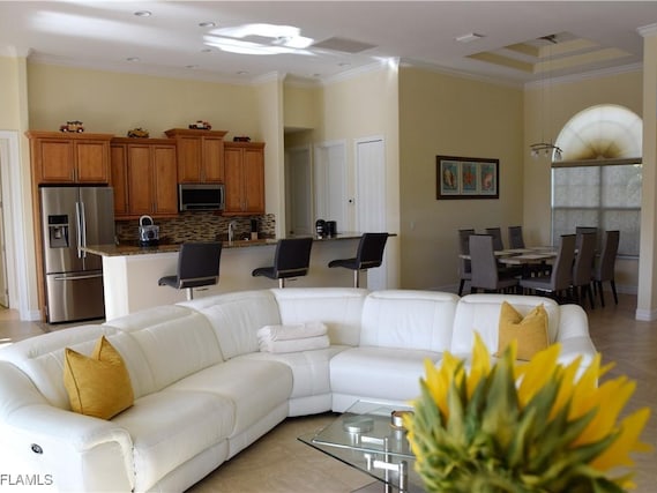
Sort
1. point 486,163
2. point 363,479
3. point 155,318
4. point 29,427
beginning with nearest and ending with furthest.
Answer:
point 29,427
point 363,479
point 155,318
point 486,163

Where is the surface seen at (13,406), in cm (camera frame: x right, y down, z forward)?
(-134, 68, 260)

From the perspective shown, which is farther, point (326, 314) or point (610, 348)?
point (610, 348)

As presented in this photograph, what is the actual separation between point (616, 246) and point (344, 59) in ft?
14.1

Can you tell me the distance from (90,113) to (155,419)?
20.2 ft

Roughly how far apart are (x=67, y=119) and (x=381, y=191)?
4.22m

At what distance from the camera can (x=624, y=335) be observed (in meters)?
6.14

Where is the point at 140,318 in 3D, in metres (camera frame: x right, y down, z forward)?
(-1.16, 0.44, 3.74)

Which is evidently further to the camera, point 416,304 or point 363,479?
point 416,304

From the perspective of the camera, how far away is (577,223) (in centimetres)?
931

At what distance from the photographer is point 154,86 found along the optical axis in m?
8.49

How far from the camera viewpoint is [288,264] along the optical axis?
5940 mm

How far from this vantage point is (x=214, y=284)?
18.5 ft

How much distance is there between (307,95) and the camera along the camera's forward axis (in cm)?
942

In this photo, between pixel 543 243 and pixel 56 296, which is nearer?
pixel 56 296

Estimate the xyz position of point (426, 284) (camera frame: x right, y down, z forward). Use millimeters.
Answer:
(1396, 542, 8549)

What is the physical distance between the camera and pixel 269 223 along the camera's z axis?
923cm

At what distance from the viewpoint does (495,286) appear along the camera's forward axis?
7.17 m

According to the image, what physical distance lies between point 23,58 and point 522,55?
652cm

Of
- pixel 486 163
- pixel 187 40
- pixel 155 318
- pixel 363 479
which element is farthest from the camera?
pixel 486 163

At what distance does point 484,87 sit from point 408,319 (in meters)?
6.00

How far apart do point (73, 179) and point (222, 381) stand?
496cm

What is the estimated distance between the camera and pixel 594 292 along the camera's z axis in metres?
8.43
